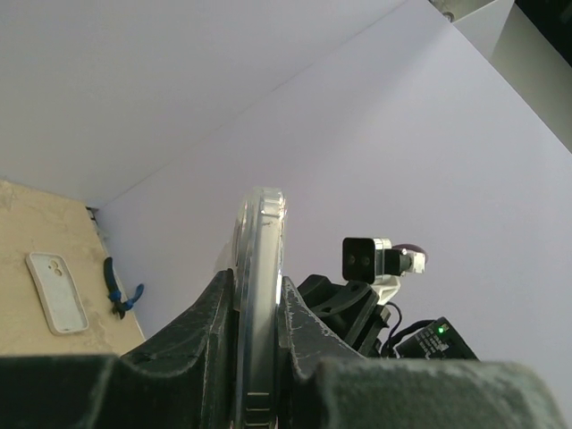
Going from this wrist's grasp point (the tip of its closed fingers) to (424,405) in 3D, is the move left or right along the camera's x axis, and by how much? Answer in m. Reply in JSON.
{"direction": "right", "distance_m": 0.022}

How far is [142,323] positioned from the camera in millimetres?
882

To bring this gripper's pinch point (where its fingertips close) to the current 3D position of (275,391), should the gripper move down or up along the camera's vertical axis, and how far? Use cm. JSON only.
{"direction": "down", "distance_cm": 2.0}

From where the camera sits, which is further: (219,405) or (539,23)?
(539,23)

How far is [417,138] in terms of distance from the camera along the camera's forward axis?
81.7cm

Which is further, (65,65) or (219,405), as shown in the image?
(65,65)

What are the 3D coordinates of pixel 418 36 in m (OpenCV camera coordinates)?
(0.295, -0.396, 0.856)

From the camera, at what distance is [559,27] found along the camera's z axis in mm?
2141

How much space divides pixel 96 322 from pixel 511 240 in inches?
31.68

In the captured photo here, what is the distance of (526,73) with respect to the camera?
227.0cm

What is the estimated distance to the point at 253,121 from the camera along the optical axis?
0.909 m

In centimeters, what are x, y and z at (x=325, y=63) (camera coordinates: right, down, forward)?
(9.2, -35.2, 89.5)

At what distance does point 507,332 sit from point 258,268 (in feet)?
2.521

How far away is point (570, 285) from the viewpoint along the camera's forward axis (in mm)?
708

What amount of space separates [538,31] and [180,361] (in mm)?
2911

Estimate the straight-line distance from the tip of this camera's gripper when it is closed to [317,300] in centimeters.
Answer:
16.3

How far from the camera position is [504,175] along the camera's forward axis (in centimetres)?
76.6

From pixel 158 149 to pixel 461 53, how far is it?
2.296ft

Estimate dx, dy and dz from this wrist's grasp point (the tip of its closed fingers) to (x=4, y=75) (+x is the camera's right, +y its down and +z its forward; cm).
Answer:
(-38.4, -22.0, 37.9)

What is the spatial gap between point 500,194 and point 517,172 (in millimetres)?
55

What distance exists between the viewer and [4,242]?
0.610 metres

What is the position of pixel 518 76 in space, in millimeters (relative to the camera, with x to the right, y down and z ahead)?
(1376, -816, 2276)

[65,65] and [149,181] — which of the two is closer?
[65,65]

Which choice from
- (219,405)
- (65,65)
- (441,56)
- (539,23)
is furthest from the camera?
(539,23)

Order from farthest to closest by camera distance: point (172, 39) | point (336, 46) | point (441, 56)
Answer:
point (336, 46)
point (441, 56)
point (172, 39)

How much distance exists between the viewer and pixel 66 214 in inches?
31.71

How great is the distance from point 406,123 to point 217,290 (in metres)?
0.794
